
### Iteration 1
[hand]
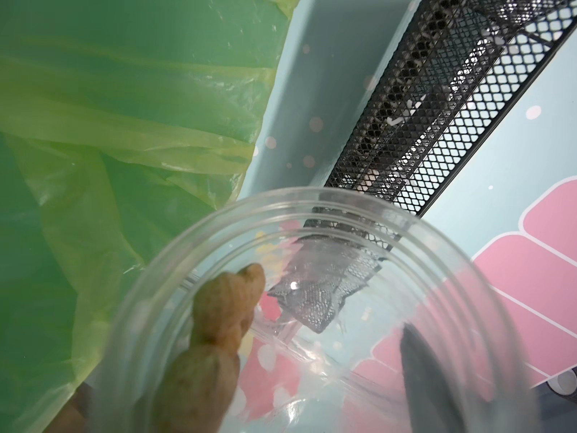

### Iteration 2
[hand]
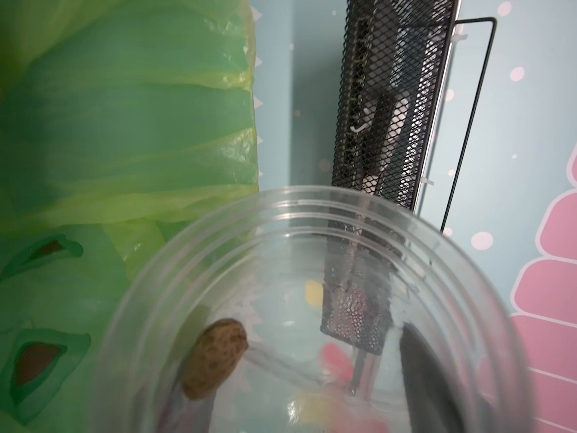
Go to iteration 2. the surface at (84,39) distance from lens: 0.175 m
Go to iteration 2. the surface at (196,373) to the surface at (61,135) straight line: 0.217 m
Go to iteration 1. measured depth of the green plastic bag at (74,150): 0.134 m
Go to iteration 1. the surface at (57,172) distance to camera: 0.129 m
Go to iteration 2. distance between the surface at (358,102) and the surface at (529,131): 0.295 m
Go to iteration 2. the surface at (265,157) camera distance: 0.473 m
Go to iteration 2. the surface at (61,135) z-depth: 0.201 m
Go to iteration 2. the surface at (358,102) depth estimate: 0.220 m
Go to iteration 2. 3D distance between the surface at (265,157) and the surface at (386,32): 0.309 m
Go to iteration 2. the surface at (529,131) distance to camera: 0.320 m
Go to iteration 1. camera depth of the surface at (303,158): 0.425 m
